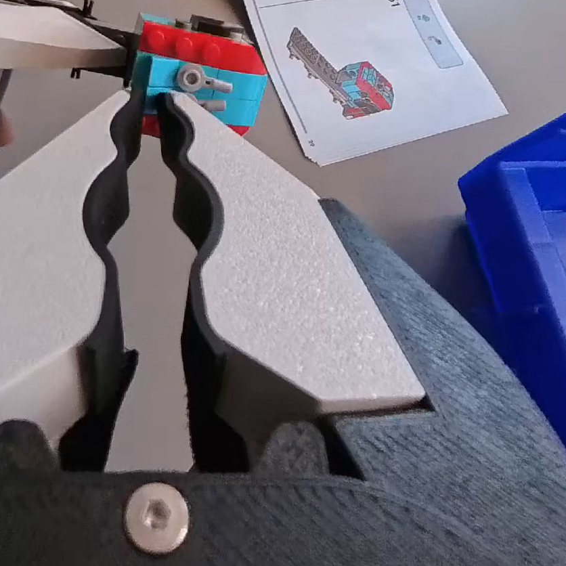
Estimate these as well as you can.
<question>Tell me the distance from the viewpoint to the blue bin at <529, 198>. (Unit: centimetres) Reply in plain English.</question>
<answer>About 25.8 cm from the camera.</answer>
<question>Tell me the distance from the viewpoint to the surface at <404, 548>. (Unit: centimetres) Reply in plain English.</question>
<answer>About 6.0 cm from the camera.</answer>
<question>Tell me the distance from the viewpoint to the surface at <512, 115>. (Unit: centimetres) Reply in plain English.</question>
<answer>About 34.0 cm from the camera.</answer>
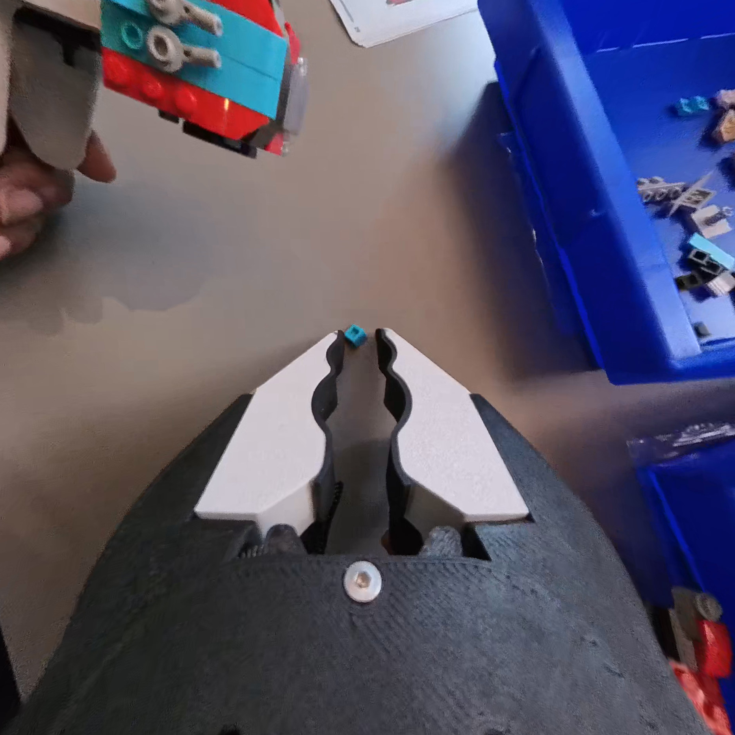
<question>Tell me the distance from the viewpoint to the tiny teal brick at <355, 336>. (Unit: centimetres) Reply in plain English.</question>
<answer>About 15.6 cm from the camera.</answer>
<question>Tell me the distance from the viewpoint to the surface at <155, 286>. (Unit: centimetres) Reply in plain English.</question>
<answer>About 15.7 cm from the camera.</answer>
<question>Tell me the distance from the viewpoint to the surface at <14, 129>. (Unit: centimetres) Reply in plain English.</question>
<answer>About 12.6 cm from the camera.</answer>
